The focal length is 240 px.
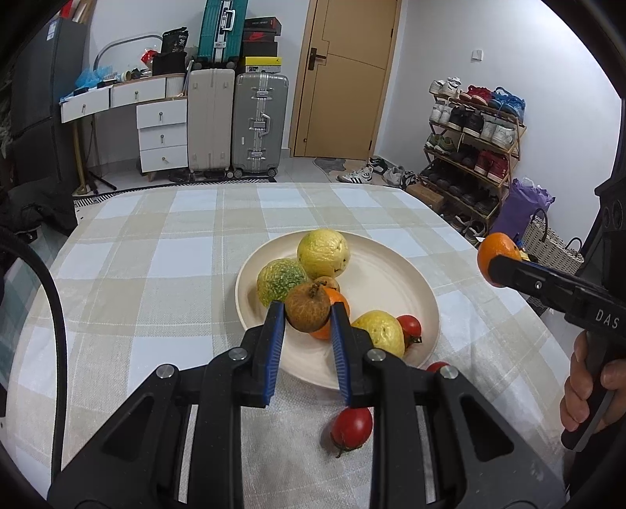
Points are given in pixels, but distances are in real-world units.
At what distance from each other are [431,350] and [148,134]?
1699mm

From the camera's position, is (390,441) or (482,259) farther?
(482,259)

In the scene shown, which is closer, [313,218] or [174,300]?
[174,300]

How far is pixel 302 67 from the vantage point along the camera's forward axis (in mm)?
1562

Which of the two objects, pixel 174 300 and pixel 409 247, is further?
pixel 409 247

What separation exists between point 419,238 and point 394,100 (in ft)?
7.24

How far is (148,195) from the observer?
348mm

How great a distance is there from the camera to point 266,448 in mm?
122

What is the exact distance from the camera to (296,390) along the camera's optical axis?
0.16 metres

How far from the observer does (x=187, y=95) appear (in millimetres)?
1084

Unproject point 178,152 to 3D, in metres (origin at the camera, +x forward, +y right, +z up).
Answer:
(1.295, -0.873, 0.658)

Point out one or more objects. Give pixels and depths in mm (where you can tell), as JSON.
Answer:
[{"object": "small brown fruit", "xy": [308, 308], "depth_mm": 114}, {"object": "wooden door", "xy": [344, 77], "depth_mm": 1714}, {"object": "plate stand suitcases", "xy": [234, 125], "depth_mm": 1323}, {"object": "checked tablecloth", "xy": [156, 254], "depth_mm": 246}, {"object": "cream plate", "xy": [392, 274], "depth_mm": 276}, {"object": "shoe rack", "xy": [478, 143]}]

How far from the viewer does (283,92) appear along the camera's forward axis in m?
1.27

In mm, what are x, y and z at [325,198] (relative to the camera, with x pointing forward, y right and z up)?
(432, 23, 101)

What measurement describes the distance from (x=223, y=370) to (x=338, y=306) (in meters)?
0.07

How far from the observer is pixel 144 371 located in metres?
0.14

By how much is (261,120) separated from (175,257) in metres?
1.39

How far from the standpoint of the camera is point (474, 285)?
11.69 inches
